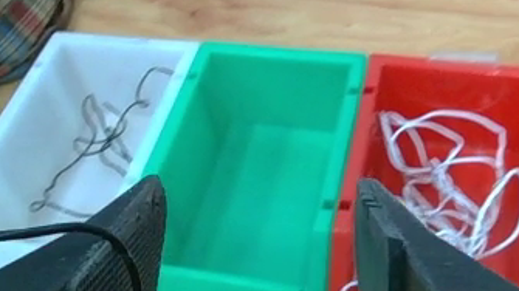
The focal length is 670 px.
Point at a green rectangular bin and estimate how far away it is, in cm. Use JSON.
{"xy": [251, 152], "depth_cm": 50.4}
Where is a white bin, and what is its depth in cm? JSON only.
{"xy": [104, 67], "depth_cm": 50.8}
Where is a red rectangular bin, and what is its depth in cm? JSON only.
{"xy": [411, 85], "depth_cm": 45.1}
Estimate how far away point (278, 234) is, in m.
0.456
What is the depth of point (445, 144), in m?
0.441
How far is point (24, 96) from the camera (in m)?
0.468
